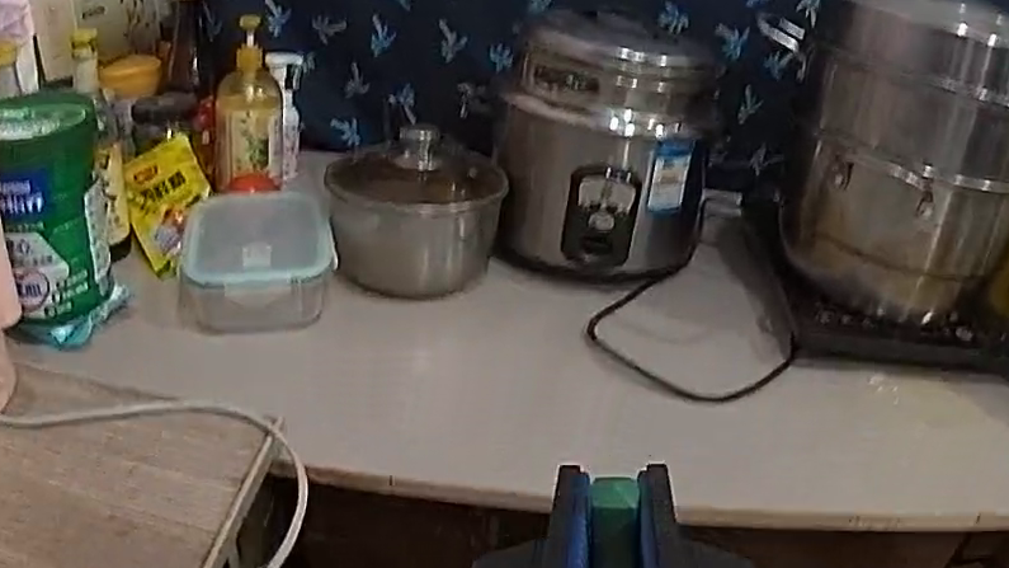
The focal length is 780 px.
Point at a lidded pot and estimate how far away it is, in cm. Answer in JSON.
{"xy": [414, 209], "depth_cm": 71.9}
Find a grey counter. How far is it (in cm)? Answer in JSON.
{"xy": [560, 399], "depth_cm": 65.8}
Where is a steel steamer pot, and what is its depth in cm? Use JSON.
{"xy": [928, 145], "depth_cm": 67.9}
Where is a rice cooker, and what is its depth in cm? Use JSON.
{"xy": [611, 170], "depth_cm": 77.1}
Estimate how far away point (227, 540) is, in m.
0.42
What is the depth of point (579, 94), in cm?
75.4
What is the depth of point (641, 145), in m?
0.77
